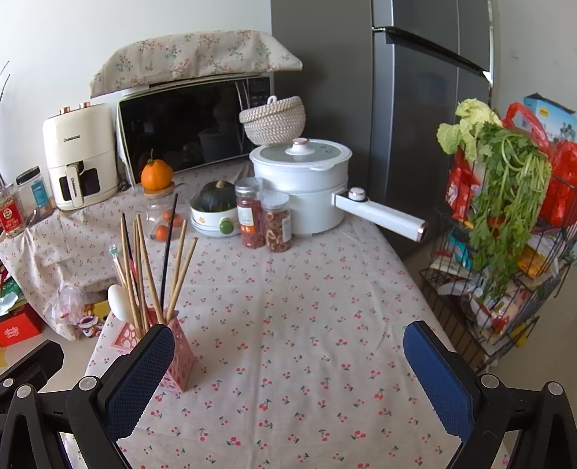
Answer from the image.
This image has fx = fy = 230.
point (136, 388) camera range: 70 mm
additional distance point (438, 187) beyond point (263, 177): 395 mm
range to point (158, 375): 87 mm
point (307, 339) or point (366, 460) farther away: Point (307, 339)
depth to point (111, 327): 410 mm
